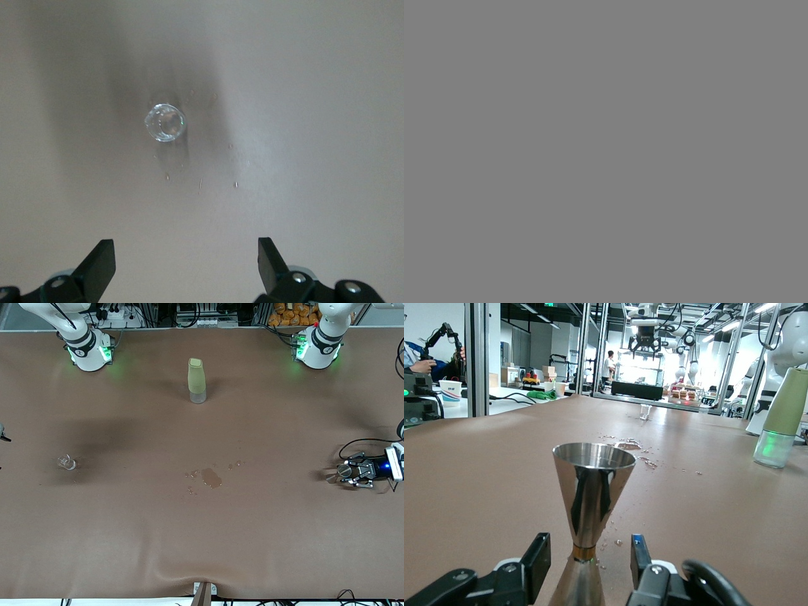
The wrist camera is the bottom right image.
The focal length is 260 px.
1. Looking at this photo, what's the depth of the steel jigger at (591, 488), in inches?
4.8
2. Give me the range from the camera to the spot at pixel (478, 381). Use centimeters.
64.8
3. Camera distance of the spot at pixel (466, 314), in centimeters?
61.7
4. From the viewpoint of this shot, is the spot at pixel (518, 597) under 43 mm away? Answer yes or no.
no
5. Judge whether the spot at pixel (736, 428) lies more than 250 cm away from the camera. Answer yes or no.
no
